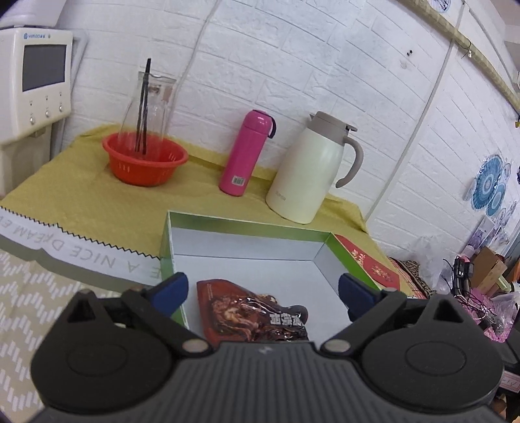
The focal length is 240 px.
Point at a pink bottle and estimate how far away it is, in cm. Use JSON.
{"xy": [257, 125], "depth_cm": 49.3}
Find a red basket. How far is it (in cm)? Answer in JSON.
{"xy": [132, 170], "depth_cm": 38.3}
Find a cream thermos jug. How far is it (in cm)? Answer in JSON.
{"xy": [307, 170], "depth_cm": 52.9}
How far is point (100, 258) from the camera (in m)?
0.244
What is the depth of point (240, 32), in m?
0.433
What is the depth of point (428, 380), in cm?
3.8
